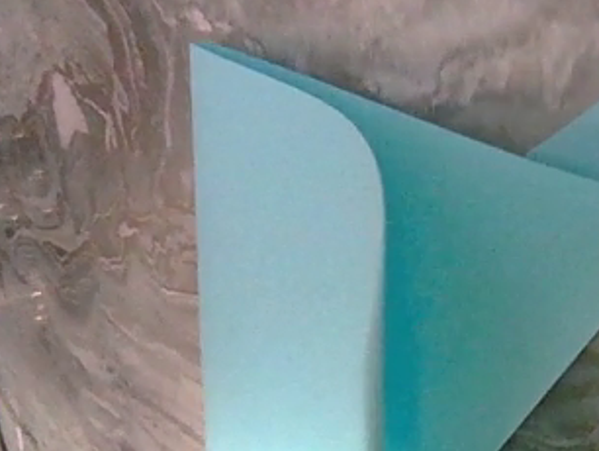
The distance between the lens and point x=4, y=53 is 23 centimetres.
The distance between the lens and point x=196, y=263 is 16 centimetres.
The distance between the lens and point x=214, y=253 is 14 centimetres.
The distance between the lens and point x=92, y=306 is 22 centimetres.
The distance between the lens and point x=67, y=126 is 20 centimetres.
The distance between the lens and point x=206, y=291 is 15 centimetres.
